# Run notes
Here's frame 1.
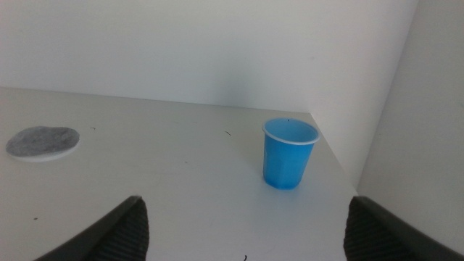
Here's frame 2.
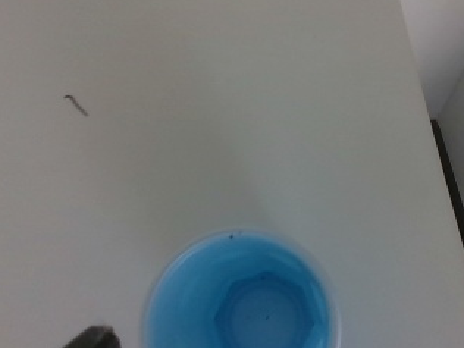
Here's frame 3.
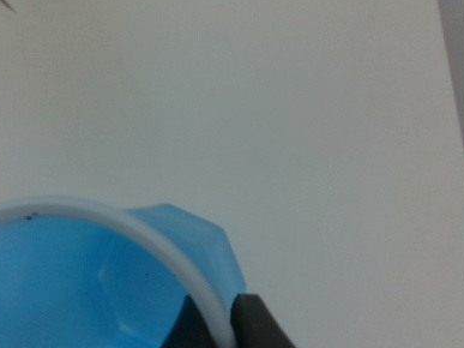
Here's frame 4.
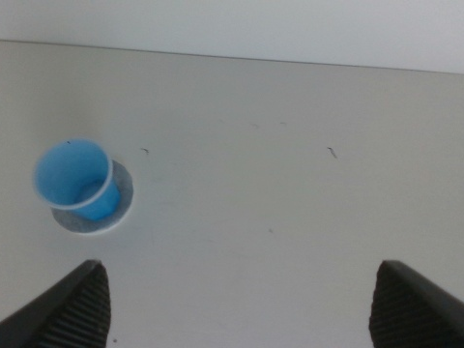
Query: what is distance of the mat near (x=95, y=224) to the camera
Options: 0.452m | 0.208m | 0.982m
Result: 0.452m
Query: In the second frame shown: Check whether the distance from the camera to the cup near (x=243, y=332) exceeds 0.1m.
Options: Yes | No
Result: Yes
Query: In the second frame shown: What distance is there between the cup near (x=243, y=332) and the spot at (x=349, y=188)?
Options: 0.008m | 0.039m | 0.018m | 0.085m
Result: 0.085m
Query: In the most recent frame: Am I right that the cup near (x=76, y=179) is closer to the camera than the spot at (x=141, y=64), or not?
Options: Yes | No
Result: Yes
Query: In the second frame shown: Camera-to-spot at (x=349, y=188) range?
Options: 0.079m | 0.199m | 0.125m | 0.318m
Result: 0.318m
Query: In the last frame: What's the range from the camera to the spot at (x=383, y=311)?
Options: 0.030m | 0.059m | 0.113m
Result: 0.113m
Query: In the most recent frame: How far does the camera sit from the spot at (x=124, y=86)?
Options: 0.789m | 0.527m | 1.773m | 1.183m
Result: 0.527m
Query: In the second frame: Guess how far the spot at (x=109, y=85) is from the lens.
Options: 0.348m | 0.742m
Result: 0.348m
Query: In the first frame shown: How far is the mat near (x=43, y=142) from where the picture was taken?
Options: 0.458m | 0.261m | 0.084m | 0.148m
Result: 0.458m
